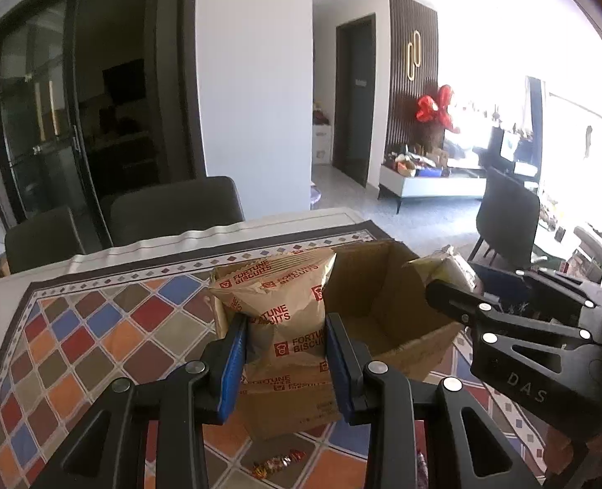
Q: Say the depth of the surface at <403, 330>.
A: About 0.318 m.
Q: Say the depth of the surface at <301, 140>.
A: About 1.343 m.
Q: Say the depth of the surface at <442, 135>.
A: About 2.280 m.
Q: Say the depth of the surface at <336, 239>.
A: About 0.588 m.
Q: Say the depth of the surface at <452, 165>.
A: About 2.597 m.
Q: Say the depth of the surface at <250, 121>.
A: About 1.186 m.
